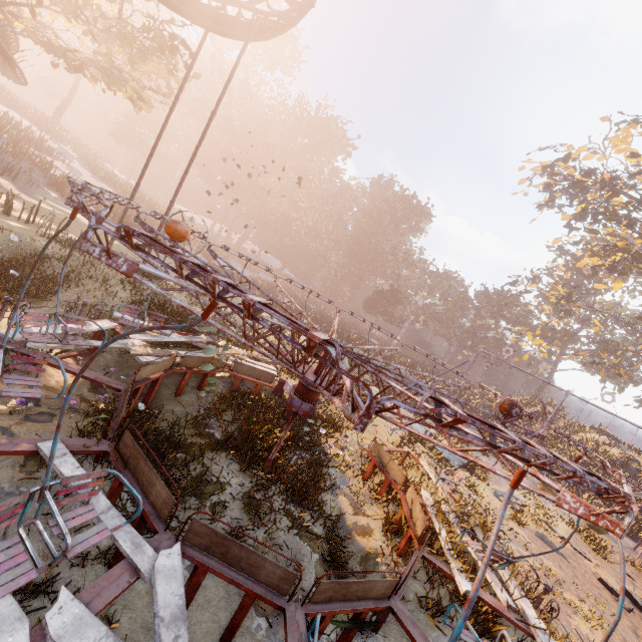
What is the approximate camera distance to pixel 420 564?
705cm

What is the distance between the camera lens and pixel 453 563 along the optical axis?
6391 mm

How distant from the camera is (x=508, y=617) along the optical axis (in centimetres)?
580

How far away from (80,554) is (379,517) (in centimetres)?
616

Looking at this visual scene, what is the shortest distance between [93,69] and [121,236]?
24686 millimetres

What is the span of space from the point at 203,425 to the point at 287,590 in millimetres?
4863

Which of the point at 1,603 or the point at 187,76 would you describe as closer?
the point at 1,603

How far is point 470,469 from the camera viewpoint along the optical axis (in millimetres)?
16328

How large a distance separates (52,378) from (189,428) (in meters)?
3.51

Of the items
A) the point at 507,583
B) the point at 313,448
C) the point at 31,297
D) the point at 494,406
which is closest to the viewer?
the point at 507,583

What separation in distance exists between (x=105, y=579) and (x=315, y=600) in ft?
8.07

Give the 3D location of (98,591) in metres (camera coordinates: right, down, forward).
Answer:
(-2.18, 2.65, 3.15)

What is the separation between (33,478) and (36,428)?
1.19 metres

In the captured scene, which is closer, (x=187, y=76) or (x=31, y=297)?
(x=31, y=297)

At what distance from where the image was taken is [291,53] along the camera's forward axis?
195 ft

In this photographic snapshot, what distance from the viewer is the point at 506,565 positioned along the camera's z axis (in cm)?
596

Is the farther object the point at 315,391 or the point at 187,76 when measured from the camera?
the point at 187,76

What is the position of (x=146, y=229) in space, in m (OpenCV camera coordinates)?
(-3.71, -1.96, 6.85)

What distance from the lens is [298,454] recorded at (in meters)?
8.41

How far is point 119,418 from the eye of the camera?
17.1 ft

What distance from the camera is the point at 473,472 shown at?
15.6 m

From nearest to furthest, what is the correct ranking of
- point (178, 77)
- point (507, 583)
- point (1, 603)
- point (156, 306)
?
point (1, 603) → point (507, 583) → point (156, 306) → point (178, 77)

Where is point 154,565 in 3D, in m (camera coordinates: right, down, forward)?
(-1.79, 2.63, 3.46)
